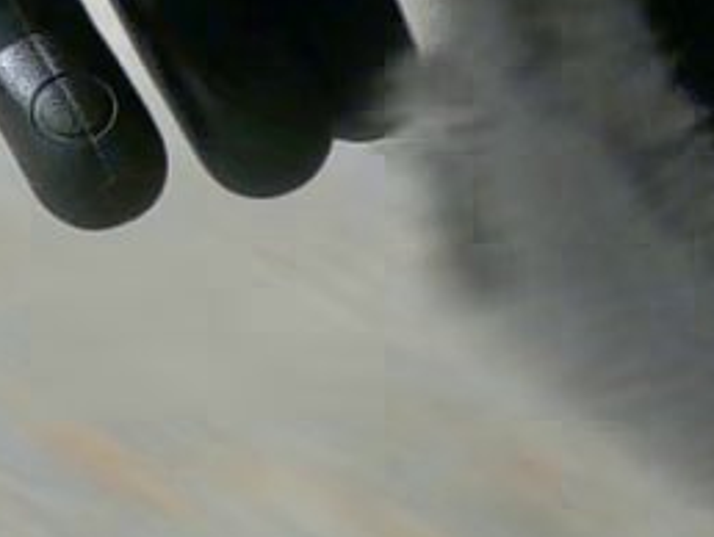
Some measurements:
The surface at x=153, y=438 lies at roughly 0.525 m from the camera.
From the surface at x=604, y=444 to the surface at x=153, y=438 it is 0.211 m.
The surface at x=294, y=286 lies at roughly 0.526 m from the camera.
